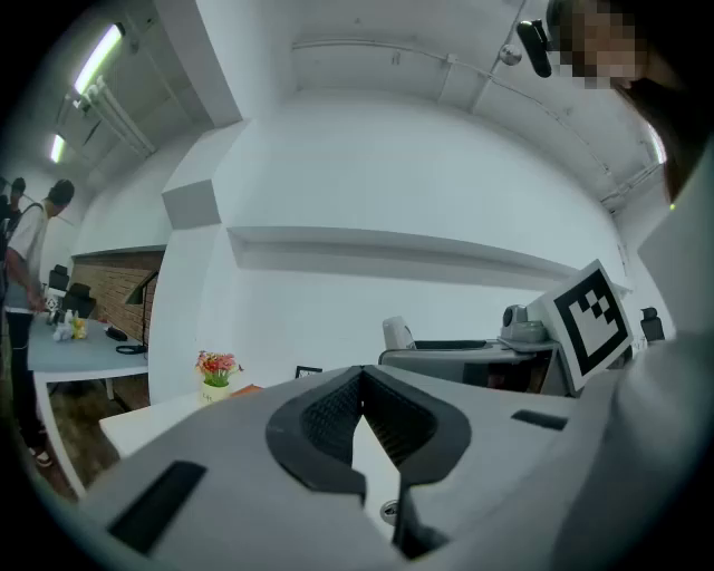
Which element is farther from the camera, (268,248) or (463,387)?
(268,248)

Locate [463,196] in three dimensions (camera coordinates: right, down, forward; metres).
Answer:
(0.514, -0.434, 0.694)

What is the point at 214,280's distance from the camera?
0.60 m

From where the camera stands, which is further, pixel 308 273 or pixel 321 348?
pixel 308 273

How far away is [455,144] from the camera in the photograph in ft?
2.57

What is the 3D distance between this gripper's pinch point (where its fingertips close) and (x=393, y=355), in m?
0.02

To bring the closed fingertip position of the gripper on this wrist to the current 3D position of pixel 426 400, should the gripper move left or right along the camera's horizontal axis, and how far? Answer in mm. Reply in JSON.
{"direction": "right", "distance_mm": 22}

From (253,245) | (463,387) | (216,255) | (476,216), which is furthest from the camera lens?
(253,245)

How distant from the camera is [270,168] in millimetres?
711

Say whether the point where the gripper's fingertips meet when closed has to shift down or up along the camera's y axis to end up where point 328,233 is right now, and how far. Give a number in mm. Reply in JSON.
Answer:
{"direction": "up", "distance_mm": 273}

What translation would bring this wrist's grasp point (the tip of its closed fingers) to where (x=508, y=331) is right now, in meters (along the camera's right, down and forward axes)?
(0.133, -0.009, 0.016)

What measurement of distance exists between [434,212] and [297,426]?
2.637 feet

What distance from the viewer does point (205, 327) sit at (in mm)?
547

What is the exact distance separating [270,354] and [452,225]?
988mm

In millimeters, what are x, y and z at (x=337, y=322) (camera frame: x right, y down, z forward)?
(-93, 166, 722)

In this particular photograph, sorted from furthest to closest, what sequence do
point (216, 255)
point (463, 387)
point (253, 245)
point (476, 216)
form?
point (253, 245), point (476, 216), point (216, 255), point (463, 387)

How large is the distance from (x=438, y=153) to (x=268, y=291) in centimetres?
117.2

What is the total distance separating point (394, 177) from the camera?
70.0 centimetres

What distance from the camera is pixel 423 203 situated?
67.5 cm

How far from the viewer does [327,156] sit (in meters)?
0.73

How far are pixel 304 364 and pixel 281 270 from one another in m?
0.45

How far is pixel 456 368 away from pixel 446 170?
3.275ft

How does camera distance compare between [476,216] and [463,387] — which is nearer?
[463,387]

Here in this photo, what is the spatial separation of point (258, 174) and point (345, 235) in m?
0.59

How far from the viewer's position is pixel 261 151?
74.6 cm

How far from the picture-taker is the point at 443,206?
26.61 inches

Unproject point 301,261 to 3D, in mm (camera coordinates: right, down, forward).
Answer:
(-272, -113, 776)
